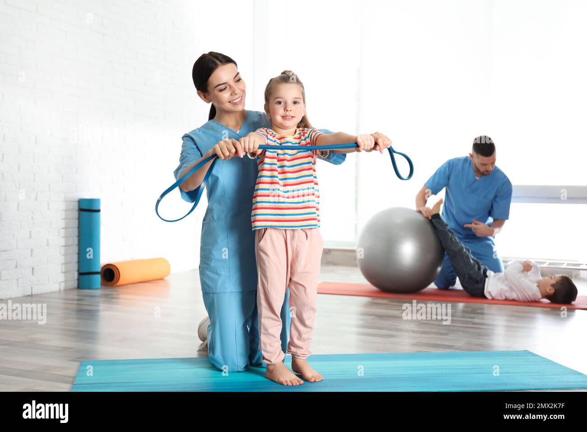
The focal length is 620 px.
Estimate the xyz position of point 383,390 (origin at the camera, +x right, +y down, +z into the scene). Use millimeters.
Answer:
(307, 594, 2104)

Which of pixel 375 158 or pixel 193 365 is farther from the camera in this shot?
pixel 375 158

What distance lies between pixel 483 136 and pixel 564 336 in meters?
2.09

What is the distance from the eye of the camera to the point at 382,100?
255 inches

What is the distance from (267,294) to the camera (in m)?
2.21

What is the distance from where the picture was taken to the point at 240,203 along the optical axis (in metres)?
2.38

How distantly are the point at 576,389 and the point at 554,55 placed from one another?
4373 millimetres

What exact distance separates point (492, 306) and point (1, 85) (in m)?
3.55

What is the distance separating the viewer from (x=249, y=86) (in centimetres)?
719

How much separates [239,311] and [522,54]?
182 inches

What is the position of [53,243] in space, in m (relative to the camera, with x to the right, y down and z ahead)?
(-1.77, 0.21, 4.55)

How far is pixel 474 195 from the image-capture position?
4672 millimetres

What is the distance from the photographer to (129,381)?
7.30 ft

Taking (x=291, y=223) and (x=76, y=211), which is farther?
(x=76, y=211)

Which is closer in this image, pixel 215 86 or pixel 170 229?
pixel 215 86

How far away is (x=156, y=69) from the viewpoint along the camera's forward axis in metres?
5.54

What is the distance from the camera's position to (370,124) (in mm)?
6594

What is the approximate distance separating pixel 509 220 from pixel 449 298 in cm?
207

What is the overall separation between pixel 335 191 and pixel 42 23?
3579 mm

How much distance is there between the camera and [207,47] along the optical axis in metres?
6.29

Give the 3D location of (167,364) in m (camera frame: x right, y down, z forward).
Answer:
(-0.51, 0.60, 2.49)
